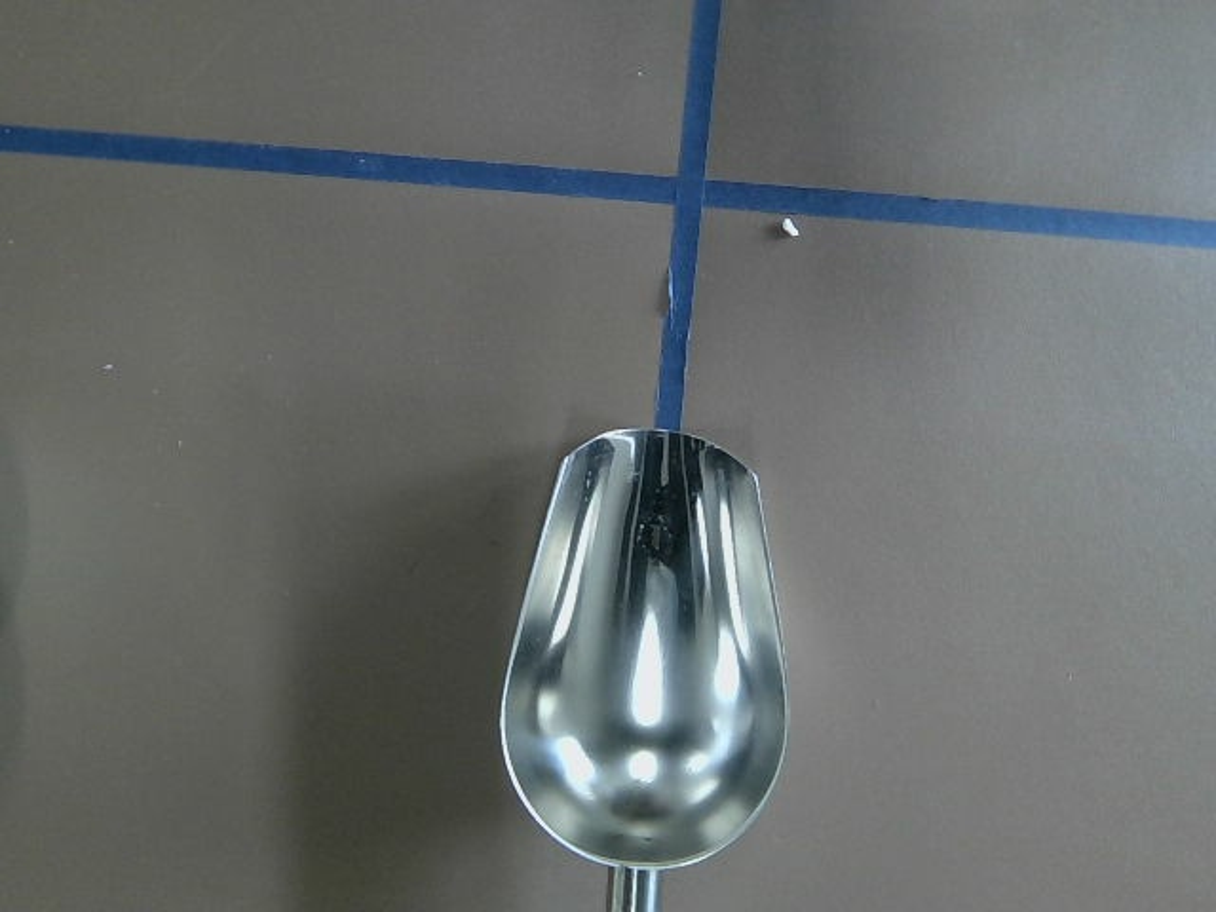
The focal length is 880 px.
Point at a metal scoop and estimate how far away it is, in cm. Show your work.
Location: (646, 665)
Endpoints: (644, 430), (644, 869)
Span in pixels = 869 - 430 = 439 px
True span ≈ 15.3 cm
Depth = focal length × true span / span in pixels = 880 × 15.3 / 439 = 30.7 cm
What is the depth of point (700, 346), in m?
0.329
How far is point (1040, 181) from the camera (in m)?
0.323
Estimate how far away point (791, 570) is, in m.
0.333
